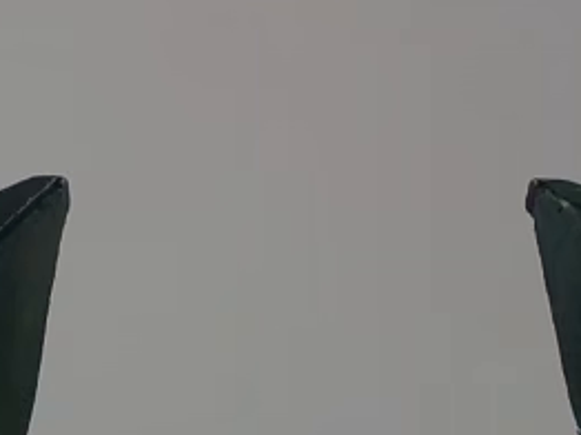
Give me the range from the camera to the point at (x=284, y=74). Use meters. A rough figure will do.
0.32 meters, roughly.
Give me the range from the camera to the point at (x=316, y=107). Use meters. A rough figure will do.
0.30 meters, roughly.
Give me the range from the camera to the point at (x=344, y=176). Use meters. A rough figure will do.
0.27 meters, roughly.
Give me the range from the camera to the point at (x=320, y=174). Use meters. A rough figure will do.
0.27 meters, roughly.
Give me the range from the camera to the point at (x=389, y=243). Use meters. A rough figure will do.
0.25 meters, roughly.
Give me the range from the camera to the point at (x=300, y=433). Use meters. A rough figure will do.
0.21 meters, roughly.
